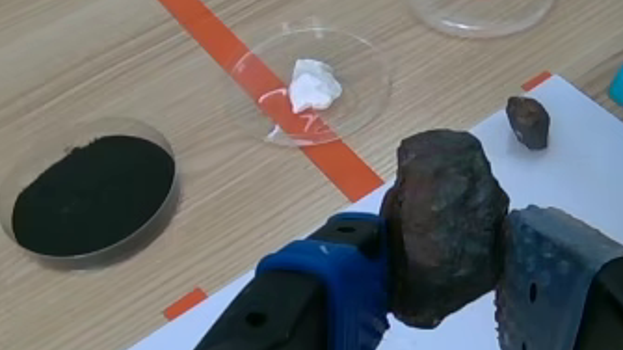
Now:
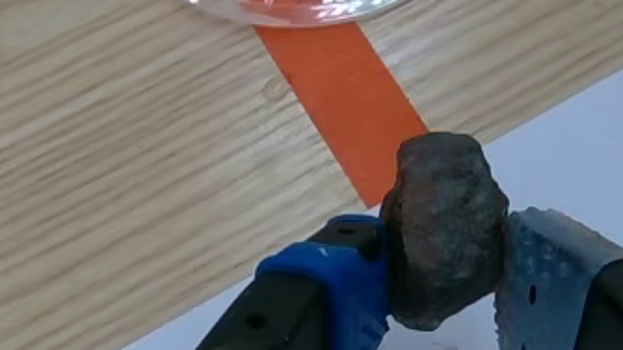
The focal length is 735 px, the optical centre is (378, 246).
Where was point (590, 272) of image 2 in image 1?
on the gripper
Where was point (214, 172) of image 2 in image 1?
[288, 200]
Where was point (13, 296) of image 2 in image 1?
[214, 253]
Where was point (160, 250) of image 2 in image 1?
[270, 229]
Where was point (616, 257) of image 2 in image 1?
on the gripper
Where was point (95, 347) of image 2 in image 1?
[249, 265]
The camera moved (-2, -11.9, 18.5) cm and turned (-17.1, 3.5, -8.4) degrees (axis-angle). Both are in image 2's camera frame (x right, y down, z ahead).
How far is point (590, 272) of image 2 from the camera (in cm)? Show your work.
Same point in image 1: it moves with the camera, so can't triangulate
Depth by eye ≈ 10.8 cm
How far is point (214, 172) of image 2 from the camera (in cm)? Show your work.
Same point in image 1: (288, 200)
Lens distortion: small
Corrected for the turn = (288, 200) rotated by (17.1, -3.5, 8.4) degrees = (259, -50)
Shift in y = -50 - 172 = -222 px
Pixels from centre = -50 - 246 = -296 px
Depth = (focal length * move down - pixels from centre * move ahead) / shift = (735 * (-11.9) - (-296) * 18.5) / (-222) = (-8746.5 - (-5476)) / (-222) = -3270.5 / (-222) = 14.7 cm
